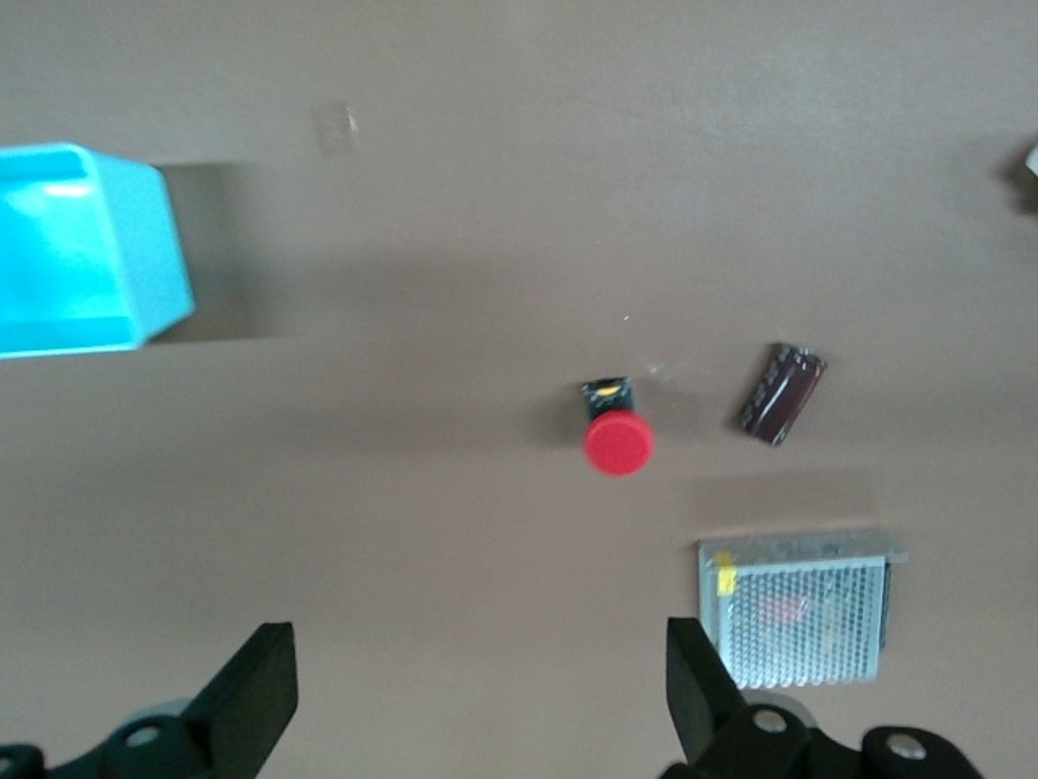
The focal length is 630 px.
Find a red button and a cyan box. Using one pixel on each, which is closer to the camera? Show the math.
Red button: at (618, 442), depth ≈ 34.9 cm
Cyan box: at (91, 260), depth ≈ 40.5 cm
Depths: 34.9 < 40.5
Answer: red button
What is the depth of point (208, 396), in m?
0.432
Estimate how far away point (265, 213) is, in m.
0.392
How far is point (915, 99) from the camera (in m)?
0.355
